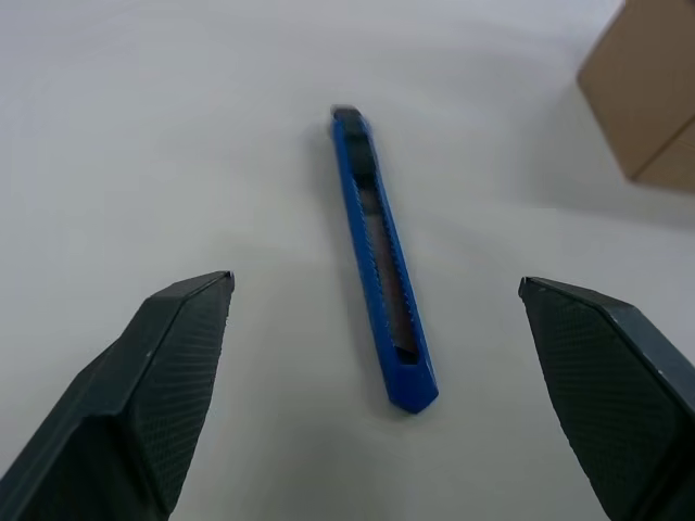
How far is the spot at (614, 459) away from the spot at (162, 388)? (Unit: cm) 7.2 centimeters
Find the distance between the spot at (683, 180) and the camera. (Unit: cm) 17.7 centimeters
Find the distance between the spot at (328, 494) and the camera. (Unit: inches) 3.7 inches
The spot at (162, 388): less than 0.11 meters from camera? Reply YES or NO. YES
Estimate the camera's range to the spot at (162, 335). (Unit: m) 0.066 meters
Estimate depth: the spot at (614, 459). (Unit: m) 0.067 meters
